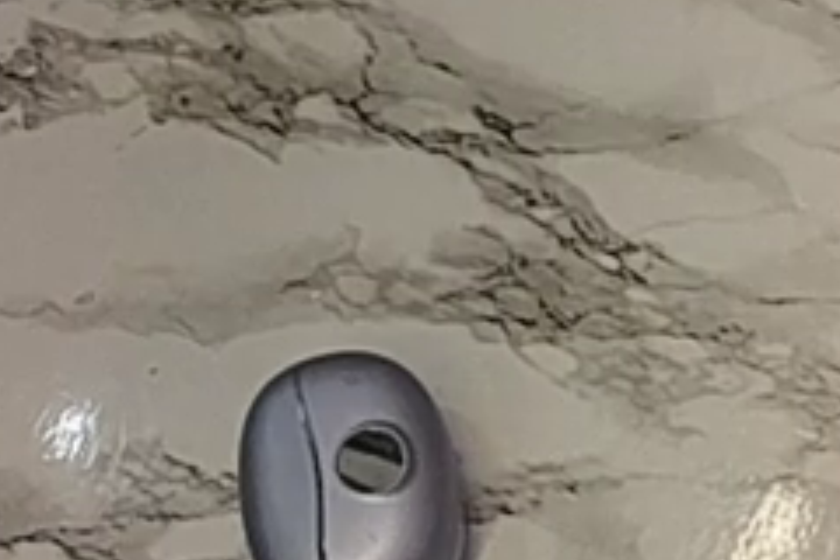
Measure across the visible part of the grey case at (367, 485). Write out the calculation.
Real span ~ 4.7 cm
Edges: (241, 506), (455, 471)
Span in pixels = sqrt((455 - 241)**2 + (506 - 471)**2) = 217 px
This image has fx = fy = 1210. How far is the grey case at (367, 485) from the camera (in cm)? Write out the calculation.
Distance from the camera = focal length * real span / span in pixels = 1210 * 4.7 / 217 = 26.2 cm
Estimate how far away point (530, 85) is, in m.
0.331
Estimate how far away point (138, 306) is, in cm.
31.7
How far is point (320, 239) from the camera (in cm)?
31.7
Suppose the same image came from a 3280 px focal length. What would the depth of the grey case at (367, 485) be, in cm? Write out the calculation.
Distance from the camera = focal length * real span / span in pixels = 3280 * 4.7 / 217 = 71.0 cm
